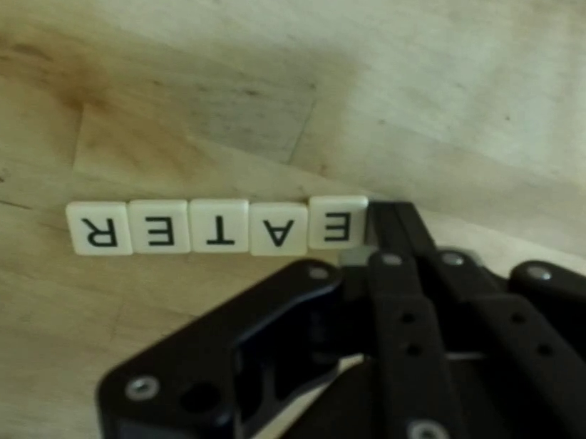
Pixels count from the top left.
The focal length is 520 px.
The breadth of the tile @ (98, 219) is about 18 mm.
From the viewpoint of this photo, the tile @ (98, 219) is 163 mm away.
